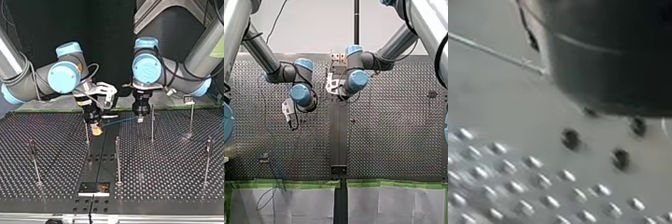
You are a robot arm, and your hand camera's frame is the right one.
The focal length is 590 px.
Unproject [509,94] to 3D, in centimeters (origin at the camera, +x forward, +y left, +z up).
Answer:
(36.2, 2.9, 1.0)

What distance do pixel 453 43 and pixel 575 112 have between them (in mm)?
92

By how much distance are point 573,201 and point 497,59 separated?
0.118 meters

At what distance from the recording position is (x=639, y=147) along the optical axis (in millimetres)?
338

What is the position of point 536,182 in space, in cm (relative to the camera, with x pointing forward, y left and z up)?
(31.6, 1.2, -3.7)

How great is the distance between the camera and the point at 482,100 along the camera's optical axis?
35.8 centimetres

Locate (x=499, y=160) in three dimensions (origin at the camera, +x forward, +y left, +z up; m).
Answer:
(0.323, 0.032, -0.026)

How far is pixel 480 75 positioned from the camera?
1.223 ft

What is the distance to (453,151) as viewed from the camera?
1.070 feet

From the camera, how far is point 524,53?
392mm

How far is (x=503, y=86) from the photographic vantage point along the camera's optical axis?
14.47 inches

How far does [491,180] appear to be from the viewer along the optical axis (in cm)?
31.3

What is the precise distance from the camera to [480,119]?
0.345 meters

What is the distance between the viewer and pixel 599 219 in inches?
11.75
